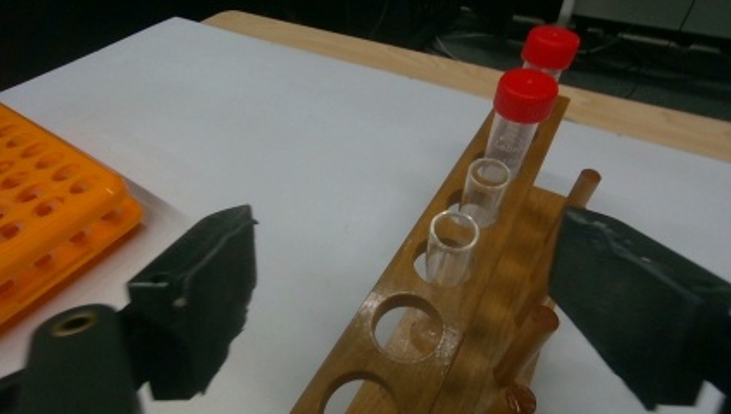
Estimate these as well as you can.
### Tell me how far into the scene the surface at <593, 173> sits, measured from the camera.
around 185 millimeters

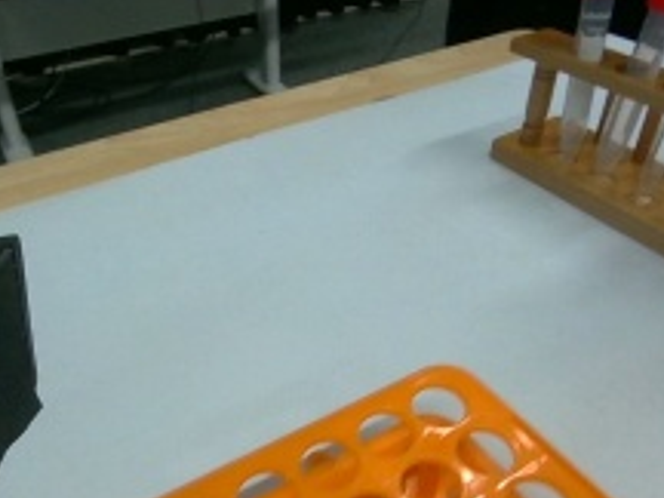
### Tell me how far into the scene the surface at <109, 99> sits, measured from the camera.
around 1978 millimeters

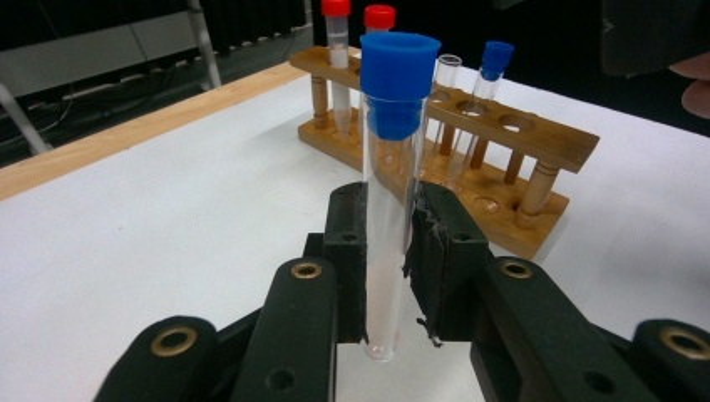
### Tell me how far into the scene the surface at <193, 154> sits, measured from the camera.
around 352 millimeters

